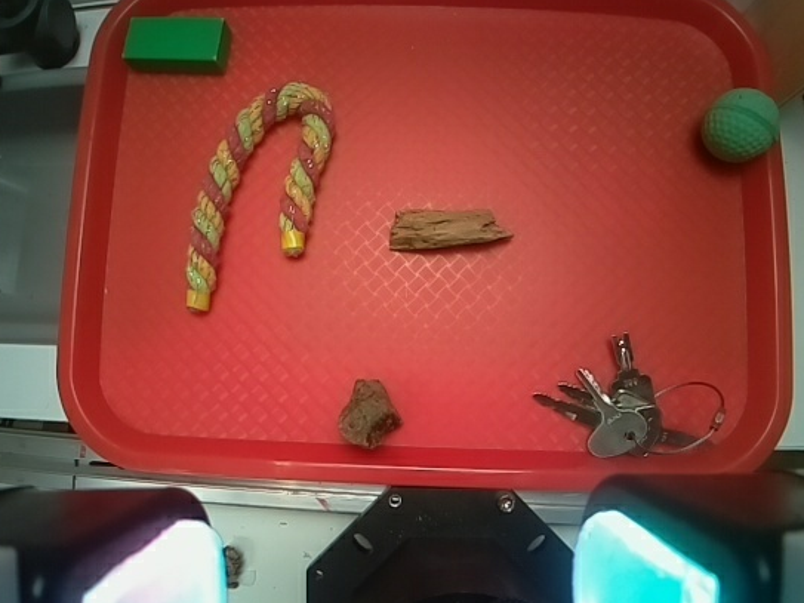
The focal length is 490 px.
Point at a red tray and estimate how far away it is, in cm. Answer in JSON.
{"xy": [582, 147], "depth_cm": 29.3}
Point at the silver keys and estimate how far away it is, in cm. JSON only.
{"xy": [613, 409], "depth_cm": 26.6}
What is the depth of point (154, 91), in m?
0.304
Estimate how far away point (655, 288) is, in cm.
28.4
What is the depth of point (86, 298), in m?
0.286
